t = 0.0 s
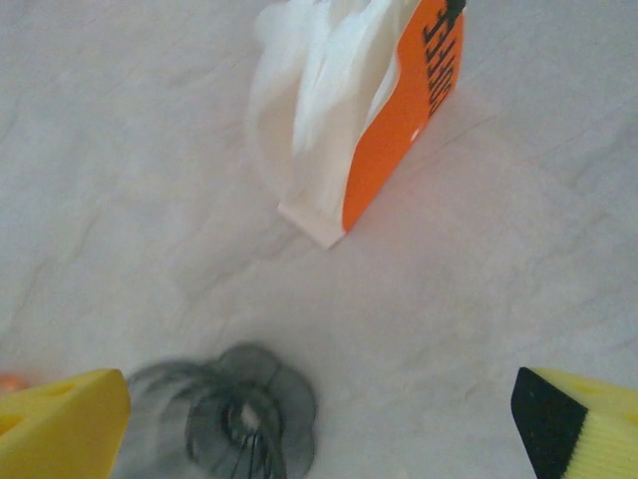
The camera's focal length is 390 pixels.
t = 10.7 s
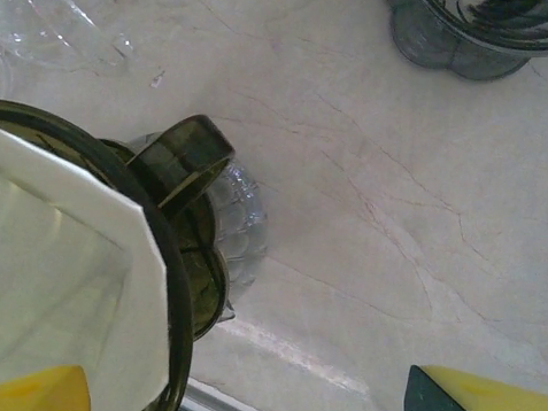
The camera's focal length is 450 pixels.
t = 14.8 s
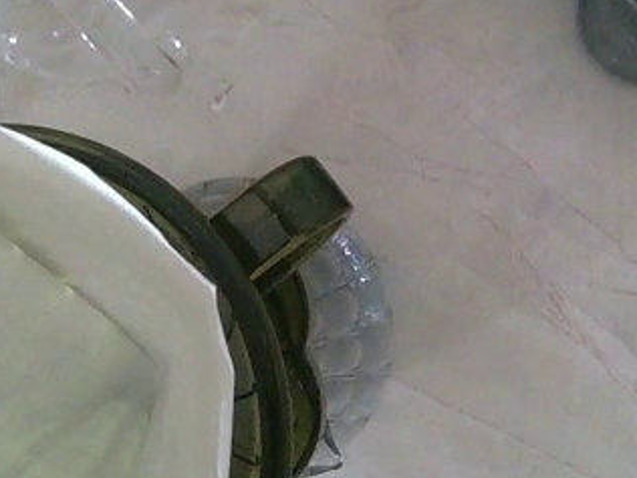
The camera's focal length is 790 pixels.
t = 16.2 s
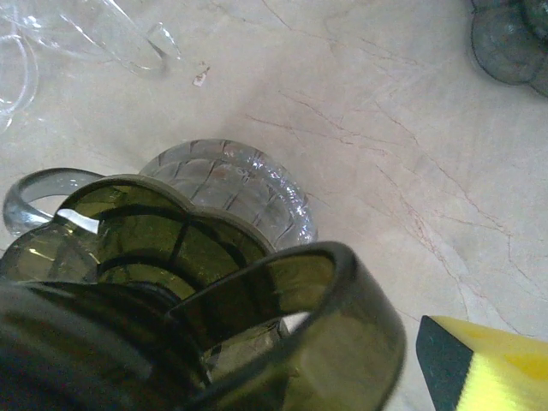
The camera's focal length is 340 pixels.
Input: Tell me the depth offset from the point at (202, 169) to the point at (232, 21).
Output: 1.0 inches
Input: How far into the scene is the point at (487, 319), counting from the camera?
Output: 7.8 inches
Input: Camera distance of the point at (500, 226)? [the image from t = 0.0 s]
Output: 9.0 inches
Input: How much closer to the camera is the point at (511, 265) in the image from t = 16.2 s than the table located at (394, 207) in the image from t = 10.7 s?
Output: 2.9 inches
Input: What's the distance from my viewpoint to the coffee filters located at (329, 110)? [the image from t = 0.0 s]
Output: 6.4 inches
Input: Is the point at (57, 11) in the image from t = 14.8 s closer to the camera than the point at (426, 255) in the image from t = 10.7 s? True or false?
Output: false
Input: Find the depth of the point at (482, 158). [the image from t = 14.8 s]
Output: 11.4 inches
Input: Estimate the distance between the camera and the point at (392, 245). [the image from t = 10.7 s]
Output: 10.4 inches
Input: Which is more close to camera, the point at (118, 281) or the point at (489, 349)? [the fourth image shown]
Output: the point at (489, 349)
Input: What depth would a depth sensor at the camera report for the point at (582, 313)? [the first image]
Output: 8.4 inches
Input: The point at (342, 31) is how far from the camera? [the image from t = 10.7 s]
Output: 10.1 inches
